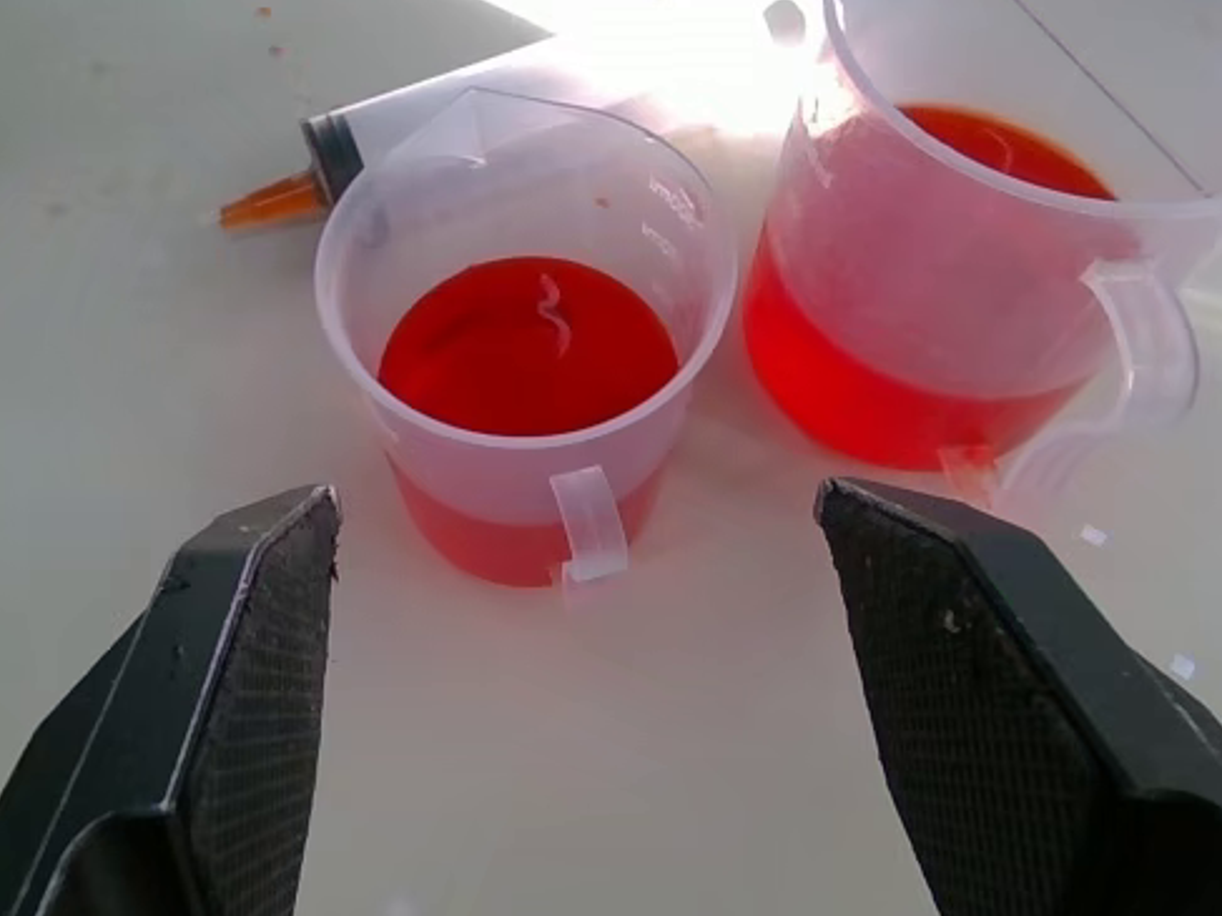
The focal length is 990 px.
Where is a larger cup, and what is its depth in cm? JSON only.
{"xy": [503, 174], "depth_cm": 21.3}
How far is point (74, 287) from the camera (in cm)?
28.0
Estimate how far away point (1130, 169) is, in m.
0.230
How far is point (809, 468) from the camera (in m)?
0.251
